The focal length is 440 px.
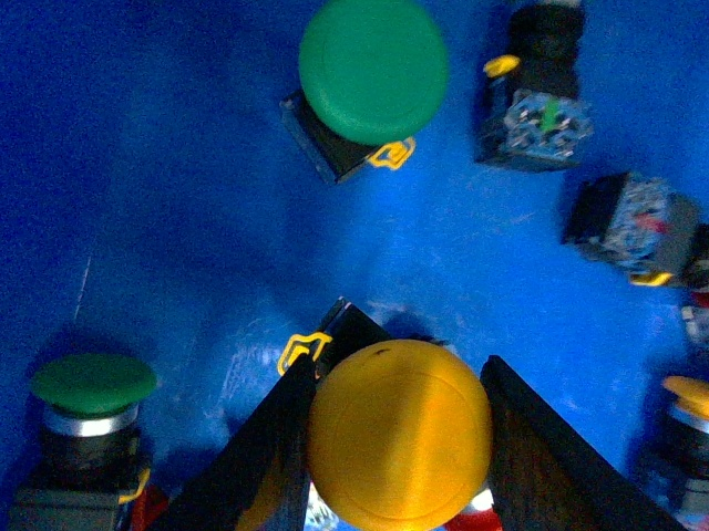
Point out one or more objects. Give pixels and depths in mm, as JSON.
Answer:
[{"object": "yellow button", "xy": [399, 437], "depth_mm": 83}]

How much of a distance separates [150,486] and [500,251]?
175 mm

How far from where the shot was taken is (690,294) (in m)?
0.219

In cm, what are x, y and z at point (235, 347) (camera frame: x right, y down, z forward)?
(-4.8, 3.1, 17.9)

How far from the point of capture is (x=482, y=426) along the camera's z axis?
87mm

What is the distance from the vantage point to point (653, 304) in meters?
0.219

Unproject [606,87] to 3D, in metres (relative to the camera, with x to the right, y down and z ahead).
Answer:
(0.122, -0.089, 0.211)

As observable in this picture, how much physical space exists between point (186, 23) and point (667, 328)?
26.2 cm

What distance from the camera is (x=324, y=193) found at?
18.4 cm

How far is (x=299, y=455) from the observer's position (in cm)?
8.5

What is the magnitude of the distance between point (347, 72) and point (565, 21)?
113 mm

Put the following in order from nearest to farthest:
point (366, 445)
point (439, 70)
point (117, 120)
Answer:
point (366, 445) → point (439, 70) → point (117, 120)

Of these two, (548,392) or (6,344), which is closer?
(6,344)

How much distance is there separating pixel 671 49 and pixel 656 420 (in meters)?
0.187

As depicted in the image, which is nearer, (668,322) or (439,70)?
(439,70)

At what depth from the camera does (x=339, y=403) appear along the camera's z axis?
3.35 inches

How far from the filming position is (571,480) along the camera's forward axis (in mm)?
67

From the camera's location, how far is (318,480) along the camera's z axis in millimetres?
85
